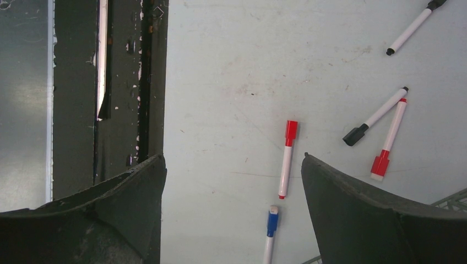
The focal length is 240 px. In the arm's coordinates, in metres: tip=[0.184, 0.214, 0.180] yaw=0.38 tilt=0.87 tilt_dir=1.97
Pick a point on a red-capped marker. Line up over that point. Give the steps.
Red-capped marker: at (292, 124)
Where the gripper would land: (236, 141)
Gap right in the picture ≈ 0.072 m
Gap up in the picture ≈ 0.024 m
Picture right, in the arm's axes = (cos(yaw), sin(yaw)) = (cos(0.38), sin(0.38)) = (0.929, 0.371)
Picture up, in the arm's axes = (-sin(yaw), cos(yaw)) = (-0.371, 0.929)
Move = gap right × picture right + gap up × picture up = 0.072 × (0.929, 0.371) + 0.024 × (-0.371, 0.929) = (0.058, 0.049) m
Goal = tip + move = (0.184, 0.214) + (0.058, 0.049) = (0.242, 0.263) m
Length of the move = √(0.058² + 0.049²) = 0.076 m
Lined up before the move (within 0.02 m)? 0.076 ≥ 0.02, so no
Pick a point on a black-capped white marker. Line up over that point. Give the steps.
Black-capped white marker: at (356, 134)
Where the gripper would land: (236, 141)
Gap right in the picture ≈ 0.155 m
Gap up in the picture ≈ 0.010 m
Picture right, in the arm's axes = (cos(yaw), sin(yaw)) = (cos(0.38), sin(0.38)) = (0.929, 0.371)
Picture up, in the arm's axes = (-sin(yaw), cos(yaw)) = (-0.371, 0.929)
Move = gap right × picture right + gap up × picture up = 0.155 × (0.929, 0.371) + 0.010 × (-0.371, 0.929) = (0.140, 0.067) m
Goal = tip + move = (0.184, 0.214) + (0.140, 0.067) = (0.324, 0.281) m
Length of the move = √(0.140² + 0.067²) = 0.155 m
Lined up before the move (within 0.02 m)? 0.155 ≥ 0.02, so no
